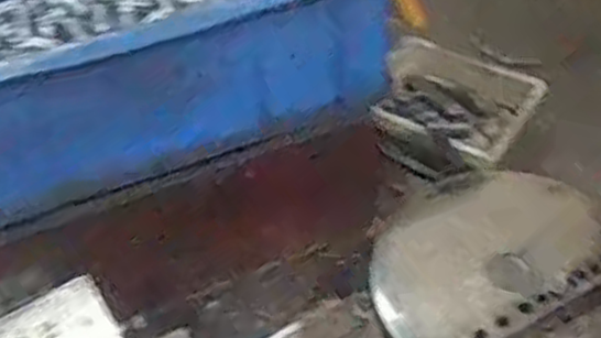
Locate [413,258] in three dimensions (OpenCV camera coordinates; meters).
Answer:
(0.083, 0.064, 0.610)

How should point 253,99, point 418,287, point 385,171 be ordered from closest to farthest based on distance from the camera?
point 418,287 → point 253,99 → point 385,171

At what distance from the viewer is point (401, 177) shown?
0.841 meters

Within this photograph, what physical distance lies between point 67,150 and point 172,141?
0.076m

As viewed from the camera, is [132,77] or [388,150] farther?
[388,150]

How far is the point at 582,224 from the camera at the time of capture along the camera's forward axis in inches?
23.72

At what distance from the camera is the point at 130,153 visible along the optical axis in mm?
662

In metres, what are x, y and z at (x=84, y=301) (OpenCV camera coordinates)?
(-0.132, 0.080, 0.544)

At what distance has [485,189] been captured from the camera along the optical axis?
645mm

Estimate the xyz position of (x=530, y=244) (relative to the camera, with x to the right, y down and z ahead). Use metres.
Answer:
(0.167, 0.055, 0.599)

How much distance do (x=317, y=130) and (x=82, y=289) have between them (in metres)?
0.243

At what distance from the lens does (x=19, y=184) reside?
645 mm

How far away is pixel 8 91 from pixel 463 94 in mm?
500

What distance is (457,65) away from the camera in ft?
3.046

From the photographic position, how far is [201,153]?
2.230 feet

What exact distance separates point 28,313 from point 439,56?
546mm

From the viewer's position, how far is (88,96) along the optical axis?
0.626 m

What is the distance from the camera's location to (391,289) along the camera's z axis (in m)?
0.593

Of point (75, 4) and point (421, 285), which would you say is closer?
point (421, 285)

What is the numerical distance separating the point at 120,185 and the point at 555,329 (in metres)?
0.345

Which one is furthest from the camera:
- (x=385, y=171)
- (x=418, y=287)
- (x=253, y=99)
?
(x=385, y=171)

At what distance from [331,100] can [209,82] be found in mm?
106

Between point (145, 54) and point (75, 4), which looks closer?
point (145, 54)
